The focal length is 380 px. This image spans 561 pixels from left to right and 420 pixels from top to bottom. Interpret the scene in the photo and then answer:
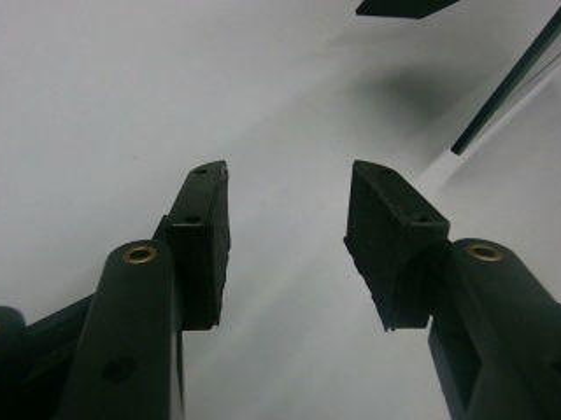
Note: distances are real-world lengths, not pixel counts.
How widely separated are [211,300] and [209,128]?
0.127m

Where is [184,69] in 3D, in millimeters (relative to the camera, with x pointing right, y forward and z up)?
(-54, 212, 79)

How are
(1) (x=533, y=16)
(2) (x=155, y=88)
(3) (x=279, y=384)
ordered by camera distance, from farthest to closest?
(1) (x=533, y=16) > (2) (x=155, y=88) > (3) (x=279, y=384)

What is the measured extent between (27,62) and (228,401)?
192mm

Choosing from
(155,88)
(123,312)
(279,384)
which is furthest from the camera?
(155,88)

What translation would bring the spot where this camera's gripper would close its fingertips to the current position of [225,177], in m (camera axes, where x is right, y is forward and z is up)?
(-0.017, 0.001, 0.005)

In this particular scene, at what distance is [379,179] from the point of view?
0.098 meters

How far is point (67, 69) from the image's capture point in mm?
194

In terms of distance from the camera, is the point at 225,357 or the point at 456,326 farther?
the point at 225,357

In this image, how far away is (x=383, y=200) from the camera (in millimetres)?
89

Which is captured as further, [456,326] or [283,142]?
[283,142]

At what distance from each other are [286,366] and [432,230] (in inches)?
3.53

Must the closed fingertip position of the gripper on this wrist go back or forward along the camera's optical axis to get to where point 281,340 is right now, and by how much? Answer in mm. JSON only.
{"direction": "forward", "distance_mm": 41}

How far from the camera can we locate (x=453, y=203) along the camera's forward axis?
203 millimetres

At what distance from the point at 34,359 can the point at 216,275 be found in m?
0.038

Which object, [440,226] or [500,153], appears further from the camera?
[500,153]

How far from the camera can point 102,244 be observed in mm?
152

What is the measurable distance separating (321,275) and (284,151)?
0.068 m

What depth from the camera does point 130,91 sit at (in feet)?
0.640

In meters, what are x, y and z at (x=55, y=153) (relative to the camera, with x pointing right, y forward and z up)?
(-0.102, 0.168, 0.026)

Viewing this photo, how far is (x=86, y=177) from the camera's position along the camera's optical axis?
0.165m

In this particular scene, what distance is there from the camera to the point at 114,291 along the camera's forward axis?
66mm

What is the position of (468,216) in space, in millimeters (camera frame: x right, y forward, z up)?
(98, 201, -3)

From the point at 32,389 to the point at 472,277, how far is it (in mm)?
77

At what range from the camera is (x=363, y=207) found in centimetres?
10.1

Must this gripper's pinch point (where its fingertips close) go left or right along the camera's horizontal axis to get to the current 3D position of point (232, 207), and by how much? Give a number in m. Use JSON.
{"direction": "left", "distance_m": 0.023}

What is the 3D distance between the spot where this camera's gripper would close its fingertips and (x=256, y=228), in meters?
0.065
